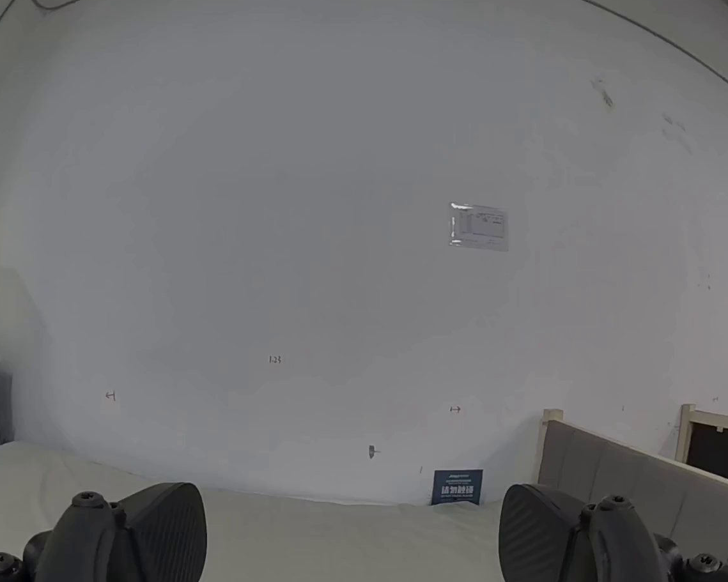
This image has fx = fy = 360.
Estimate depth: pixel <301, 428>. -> Roughly 1.12 metres.
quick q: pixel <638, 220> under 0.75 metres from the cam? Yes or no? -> No
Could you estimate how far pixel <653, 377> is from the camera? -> That's 1.20 metres.
